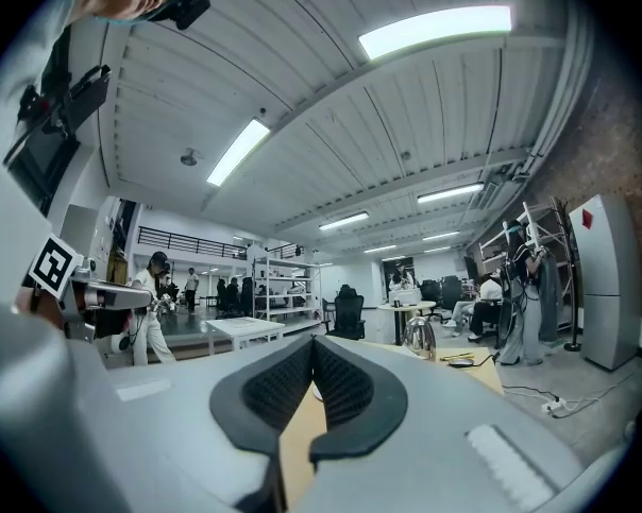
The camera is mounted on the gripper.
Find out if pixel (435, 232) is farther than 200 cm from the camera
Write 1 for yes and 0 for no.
1

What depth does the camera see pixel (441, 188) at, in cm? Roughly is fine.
263 cm

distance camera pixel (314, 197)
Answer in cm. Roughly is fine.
300 cm

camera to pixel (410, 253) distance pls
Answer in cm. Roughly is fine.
466 cm

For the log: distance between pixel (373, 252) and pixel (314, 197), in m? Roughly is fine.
3.06 m

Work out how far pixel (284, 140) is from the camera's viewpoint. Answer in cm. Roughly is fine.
169 cm

